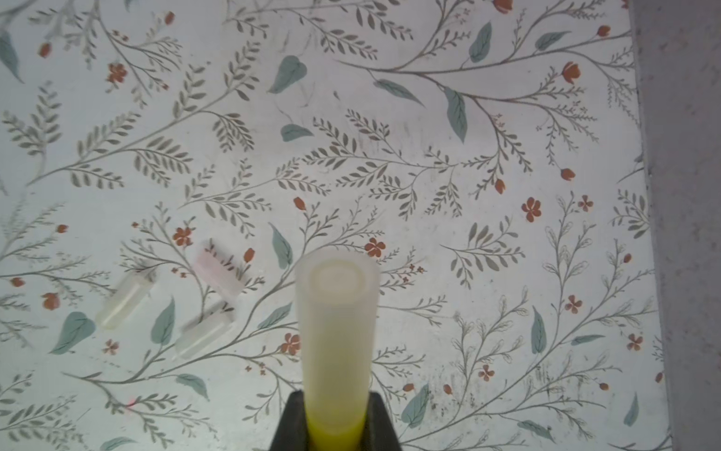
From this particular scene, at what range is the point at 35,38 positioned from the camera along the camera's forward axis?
0.196m

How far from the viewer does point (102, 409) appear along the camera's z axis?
20.2 cm

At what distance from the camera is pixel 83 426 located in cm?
19.9

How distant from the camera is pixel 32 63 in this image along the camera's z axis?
19.5 cm

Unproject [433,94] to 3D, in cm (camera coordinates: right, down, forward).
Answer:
(5.4, -9.2, 24.3)

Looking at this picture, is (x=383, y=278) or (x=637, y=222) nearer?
(x=383, y=278)

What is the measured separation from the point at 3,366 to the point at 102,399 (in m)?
0.068

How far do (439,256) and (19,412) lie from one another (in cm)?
31.3

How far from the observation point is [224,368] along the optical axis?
216mm

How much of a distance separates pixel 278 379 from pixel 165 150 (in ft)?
0.570

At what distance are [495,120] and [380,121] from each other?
0.091 metres

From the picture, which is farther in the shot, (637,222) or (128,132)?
(637,222)

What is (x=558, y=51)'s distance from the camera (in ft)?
0.857

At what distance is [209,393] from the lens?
0.214m

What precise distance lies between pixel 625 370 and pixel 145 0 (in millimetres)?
452

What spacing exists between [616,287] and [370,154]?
0.225m

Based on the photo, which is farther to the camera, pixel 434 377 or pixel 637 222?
pixel 637 222

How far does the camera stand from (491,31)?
252 millimetres

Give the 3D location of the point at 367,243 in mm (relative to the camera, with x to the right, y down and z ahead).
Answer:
(4, 13, 234)

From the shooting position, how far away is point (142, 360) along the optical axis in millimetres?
206

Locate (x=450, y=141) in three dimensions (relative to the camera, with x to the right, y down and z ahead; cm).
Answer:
(6.7, -6.0, 24.5)
